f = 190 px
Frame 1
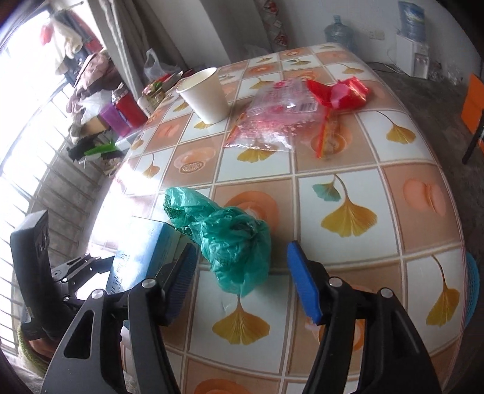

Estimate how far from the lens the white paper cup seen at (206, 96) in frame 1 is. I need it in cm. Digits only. 26.2
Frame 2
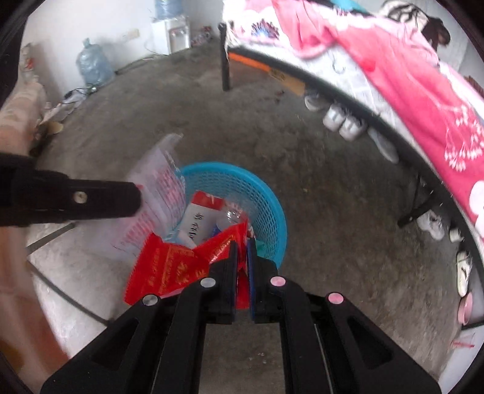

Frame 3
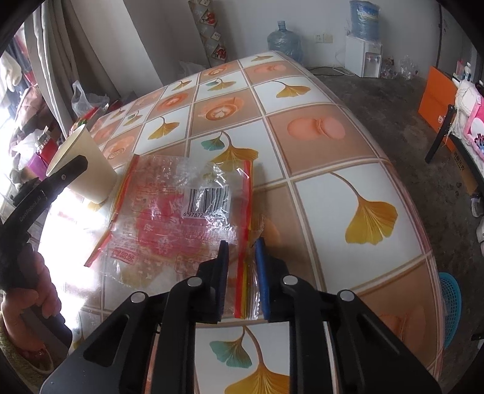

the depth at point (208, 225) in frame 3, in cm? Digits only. 14.5
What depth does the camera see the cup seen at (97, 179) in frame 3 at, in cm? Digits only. 17.4
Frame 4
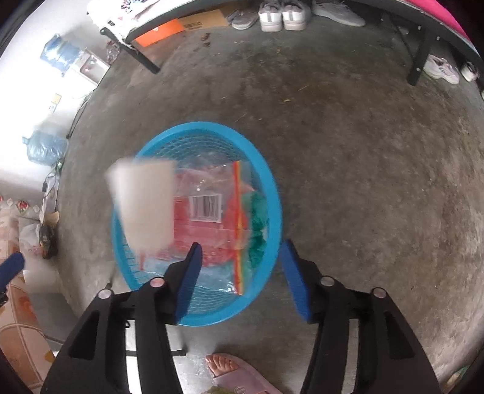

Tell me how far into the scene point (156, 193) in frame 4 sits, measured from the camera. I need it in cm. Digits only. 17.5
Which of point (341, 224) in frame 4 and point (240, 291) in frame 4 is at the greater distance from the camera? point (341, 224) in frame 4
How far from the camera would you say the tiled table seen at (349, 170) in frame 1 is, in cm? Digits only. 17.8
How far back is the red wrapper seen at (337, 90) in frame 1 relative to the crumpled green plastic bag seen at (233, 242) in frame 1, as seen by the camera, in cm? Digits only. 8.7
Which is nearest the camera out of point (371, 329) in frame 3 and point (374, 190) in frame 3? point (371, 329) in frame 3
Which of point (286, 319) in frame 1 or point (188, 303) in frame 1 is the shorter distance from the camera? point (286, 319) in frame 1
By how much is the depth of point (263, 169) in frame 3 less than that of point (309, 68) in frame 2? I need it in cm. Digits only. 31.0
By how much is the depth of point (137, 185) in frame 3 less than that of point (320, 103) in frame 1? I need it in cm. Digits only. 4.1
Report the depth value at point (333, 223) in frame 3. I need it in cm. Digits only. 12.4
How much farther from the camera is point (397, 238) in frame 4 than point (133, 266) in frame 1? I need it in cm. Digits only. 12.0
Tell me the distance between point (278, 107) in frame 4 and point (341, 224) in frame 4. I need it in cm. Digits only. 31.7
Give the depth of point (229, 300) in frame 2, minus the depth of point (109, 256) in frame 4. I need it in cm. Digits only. -47.6
